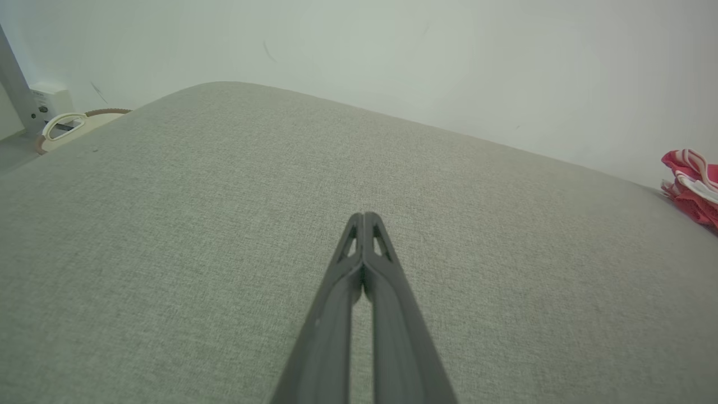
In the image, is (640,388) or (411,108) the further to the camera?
(411,108)

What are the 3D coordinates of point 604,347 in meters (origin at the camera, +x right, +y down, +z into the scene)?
(0.166, 0.090, 0.177)

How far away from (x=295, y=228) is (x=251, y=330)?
0.075 meters

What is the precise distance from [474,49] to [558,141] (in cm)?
27.8

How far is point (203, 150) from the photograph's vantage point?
0.252m

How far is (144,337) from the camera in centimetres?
13.8

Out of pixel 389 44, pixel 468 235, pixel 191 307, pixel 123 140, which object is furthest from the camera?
pixel 389 44

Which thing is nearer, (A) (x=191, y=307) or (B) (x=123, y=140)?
(A) (x=191, y=307)

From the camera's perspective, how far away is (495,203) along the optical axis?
26.9 centimetres

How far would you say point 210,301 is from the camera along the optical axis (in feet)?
0.514

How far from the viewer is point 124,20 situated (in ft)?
1.747

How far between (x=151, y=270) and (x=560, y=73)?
0.696 m

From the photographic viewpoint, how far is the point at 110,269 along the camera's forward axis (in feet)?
0.518

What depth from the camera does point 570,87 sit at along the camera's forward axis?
0.525 meters

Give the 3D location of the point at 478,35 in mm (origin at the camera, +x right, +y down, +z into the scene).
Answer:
(219, -331, 495)

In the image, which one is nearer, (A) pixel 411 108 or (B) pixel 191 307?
(B) pixel 191 307

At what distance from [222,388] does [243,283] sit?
5.6 cm

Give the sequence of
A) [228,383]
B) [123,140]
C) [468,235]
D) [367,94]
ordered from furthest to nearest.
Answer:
[367,94] > [123,140] > [468,235] > [228,383]

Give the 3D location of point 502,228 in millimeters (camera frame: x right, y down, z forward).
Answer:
(128, 12, 243)

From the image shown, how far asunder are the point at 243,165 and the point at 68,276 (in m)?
0.140

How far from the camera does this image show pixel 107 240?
17.0 centimetres

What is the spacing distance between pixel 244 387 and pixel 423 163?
0.256 m

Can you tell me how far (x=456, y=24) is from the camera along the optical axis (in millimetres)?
489
